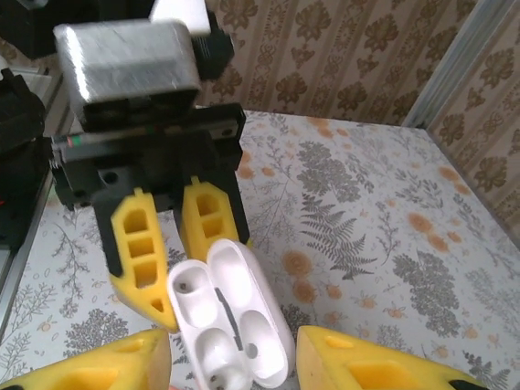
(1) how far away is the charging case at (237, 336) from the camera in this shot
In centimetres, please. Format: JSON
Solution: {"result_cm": 14.2}
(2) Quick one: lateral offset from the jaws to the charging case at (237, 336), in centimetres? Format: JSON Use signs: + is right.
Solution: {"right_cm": 0.2}
